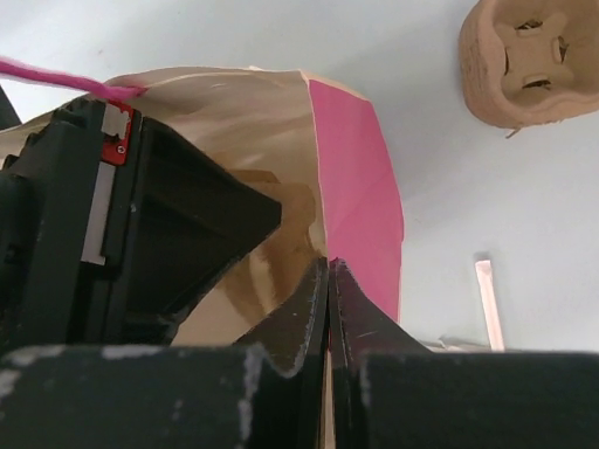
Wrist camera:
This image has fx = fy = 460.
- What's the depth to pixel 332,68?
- Roughly 404 mm from the viewpoint.
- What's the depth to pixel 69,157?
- Roughly 121 mm from the viewpoint.
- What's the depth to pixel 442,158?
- Roughly 409 mm from the viewpoint.
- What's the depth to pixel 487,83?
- Roughly 313 mm from the viewpoint.
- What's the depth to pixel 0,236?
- Roughly 113 mm from the viewpoint.
